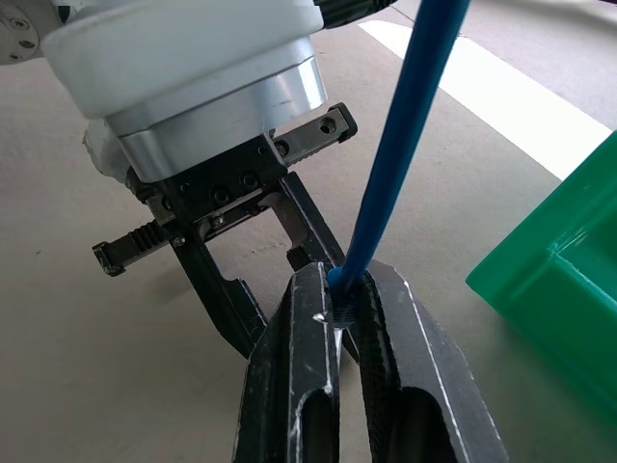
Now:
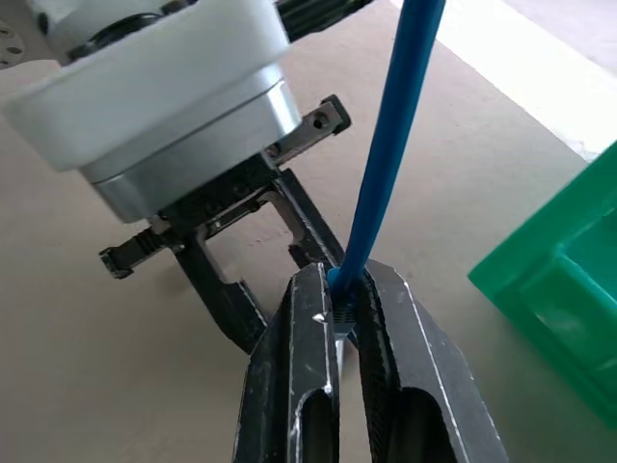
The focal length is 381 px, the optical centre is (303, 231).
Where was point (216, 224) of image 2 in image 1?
[219, 219]
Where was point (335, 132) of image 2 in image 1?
[340, 139]
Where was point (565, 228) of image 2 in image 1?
[559, 227]
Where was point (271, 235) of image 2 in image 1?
[266, 246]
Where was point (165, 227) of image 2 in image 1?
[167, 217]
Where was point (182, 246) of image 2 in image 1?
[183, 240]
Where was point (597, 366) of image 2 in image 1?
[597, 364]
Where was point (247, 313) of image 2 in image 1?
[246, 312]
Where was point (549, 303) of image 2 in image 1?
[546, 303]
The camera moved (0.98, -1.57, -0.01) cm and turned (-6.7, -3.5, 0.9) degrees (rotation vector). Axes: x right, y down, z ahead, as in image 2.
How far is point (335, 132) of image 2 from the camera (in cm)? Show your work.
Match in image 1: (340, 139)
Lens distortion: small
With the camera's turn undone = (340, 139) rotated by (6.7, 3.5, -0.9) degrees = (364, 88)
Parallax in y = 88 − 132 = -44 px
Pixels from centre = 88 − 231 = -143 px
Depth = (focal length × move down − pixels from centre × move ahead) / parallax = (381 × (-1.57) − (-143) × (-0.01)) / (-44) = (-598.17 − 1.43) / (-44) = -599.6 / (-44) = 13.6 cm
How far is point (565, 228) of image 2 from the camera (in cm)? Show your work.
Match in image 1: (559, 227)
Lens distortion: small
With the camera's turn undone = (559, 227) rotated by (6.7, 3.5, -0.9) degrees = (596, 177)
Parallax in y = 177 − 228 = -51 px
Pixels from centre = 177 − 231 = -54 px
Depth = (focal length × move down − pixels from centre × move ahead) / parallax = (381 × (-1.57) − (-54) × (-0.01)) / (-51) = (-598.17 − 0.54) / (-51) = -598.71 / (-51) = 11.7 cm
